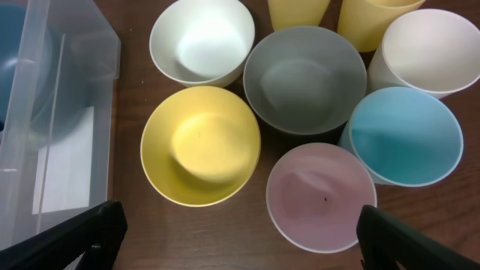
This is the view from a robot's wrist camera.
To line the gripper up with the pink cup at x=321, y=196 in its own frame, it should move 8 cm to the right and 9 cm down.
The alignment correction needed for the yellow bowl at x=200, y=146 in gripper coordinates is 4 cm to the left and 6 cm down.
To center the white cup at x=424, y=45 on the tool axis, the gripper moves 18 cm to the right and 5 cm up.
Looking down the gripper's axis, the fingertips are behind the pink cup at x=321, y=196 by 13 cm.
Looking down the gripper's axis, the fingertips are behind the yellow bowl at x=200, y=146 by 17 cm.
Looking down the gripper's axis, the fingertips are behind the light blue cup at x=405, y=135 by 13 cm.
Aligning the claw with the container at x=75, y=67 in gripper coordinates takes 16 cm to the left and 3 cm up.
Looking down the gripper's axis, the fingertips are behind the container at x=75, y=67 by 17 cm.
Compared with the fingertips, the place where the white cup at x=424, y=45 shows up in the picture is higher.
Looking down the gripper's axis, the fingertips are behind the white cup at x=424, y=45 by 17 cm.
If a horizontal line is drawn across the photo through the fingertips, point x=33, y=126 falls above it.
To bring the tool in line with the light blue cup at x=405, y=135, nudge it right.
